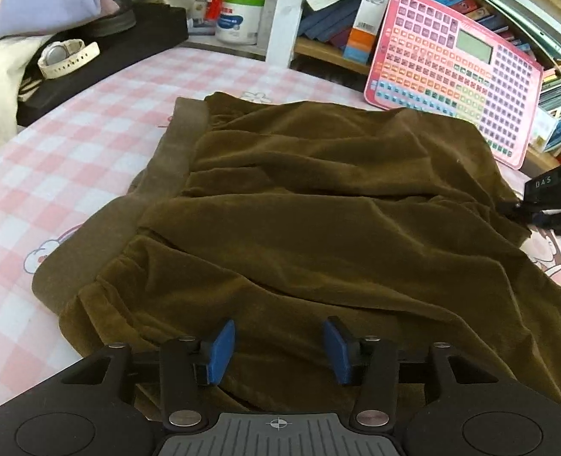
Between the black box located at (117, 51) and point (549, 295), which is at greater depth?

The black box located at (117, 51)

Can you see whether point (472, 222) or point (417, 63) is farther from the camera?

Point (417, 63)

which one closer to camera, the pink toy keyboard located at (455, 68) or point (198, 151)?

Point (198, 151)

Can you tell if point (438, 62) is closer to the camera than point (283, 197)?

No

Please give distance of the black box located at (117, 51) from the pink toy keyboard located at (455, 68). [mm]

About 500 mm

